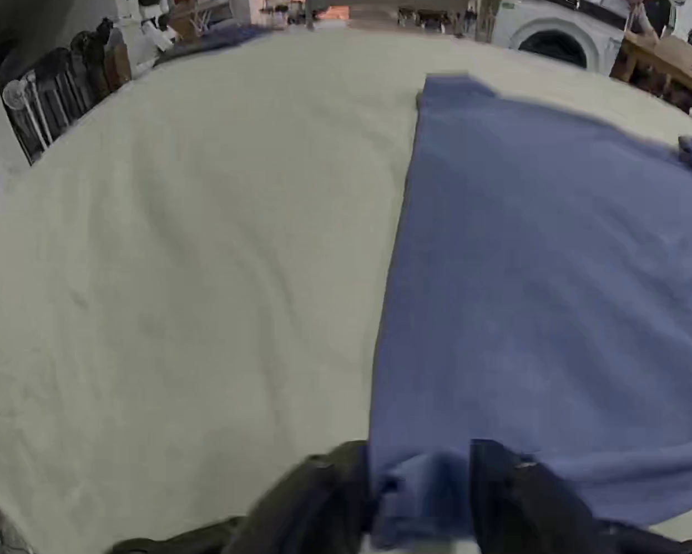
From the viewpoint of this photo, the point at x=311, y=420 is 5 in away.
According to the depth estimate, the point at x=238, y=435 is 5 in from the camera.
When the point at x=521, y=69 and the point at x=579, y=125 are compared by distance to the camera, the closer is the point at x=579, y=125.
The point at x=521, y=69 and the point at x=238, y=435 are 29 in apart.
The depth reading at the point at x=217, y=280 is 7 in.
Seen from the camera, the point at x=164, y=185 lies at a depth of 10 in.
